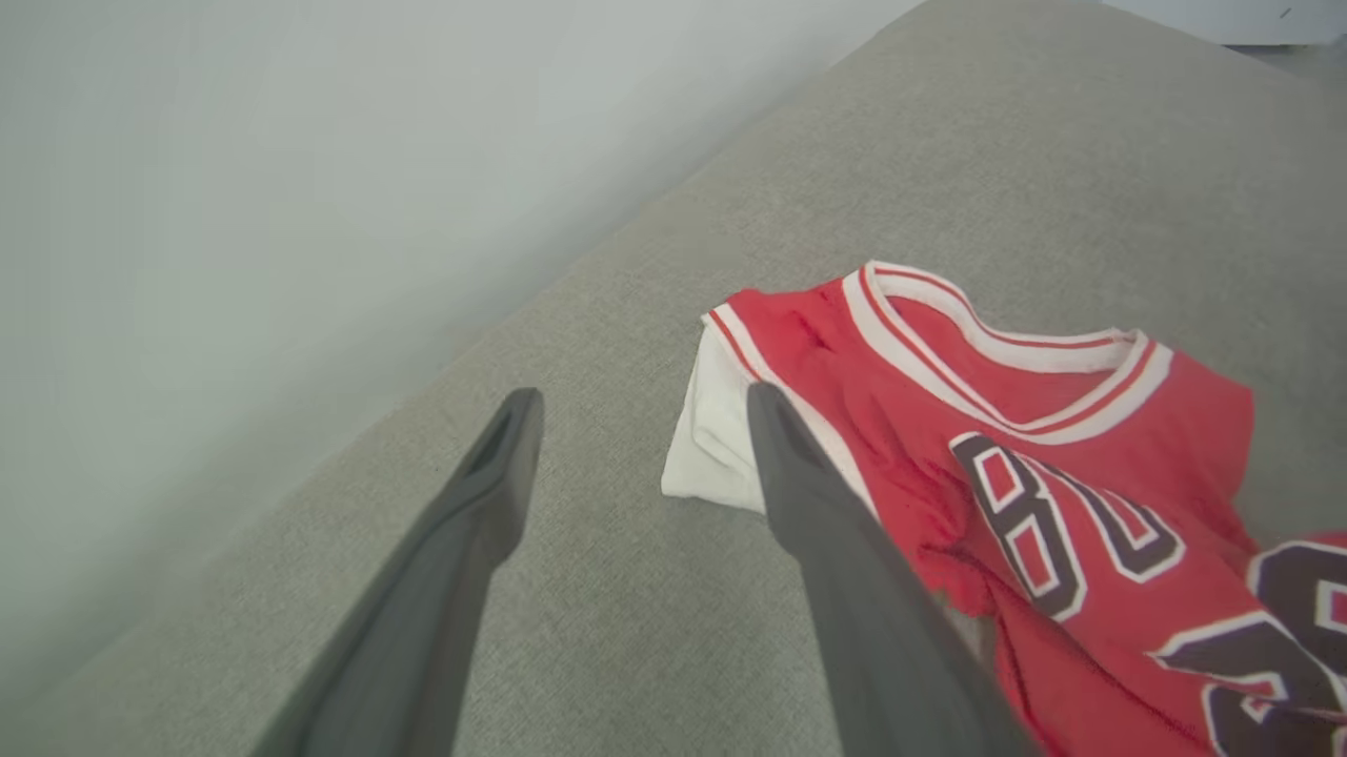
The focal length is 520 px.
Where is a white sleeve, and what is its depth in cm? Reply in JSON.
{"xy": [708, 464], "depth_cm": 23.8}
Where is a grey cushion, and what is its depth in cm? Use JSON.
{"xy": [1045, 150], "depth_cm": 33.2}
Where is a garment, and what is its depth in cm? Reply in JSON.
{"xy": [1116, 574], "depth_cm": 14.5}
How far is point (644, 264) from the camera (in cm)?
32.3
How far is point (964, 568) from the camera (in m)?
0.184
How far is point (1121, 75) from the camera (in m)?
0.377
